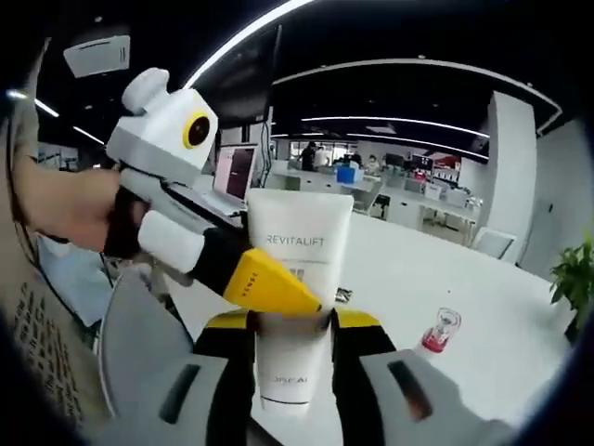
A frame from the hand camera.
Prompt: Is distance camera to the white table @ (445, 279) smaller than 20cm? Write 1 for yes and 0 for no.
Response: 0

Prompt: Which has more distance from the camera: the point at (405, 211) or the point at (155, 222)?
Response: point at (405, 211)

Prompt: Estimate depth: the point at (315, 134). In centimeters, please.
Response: 539

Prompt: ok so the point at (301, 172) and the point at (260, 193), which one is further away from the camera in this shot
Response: point at (301, 172)

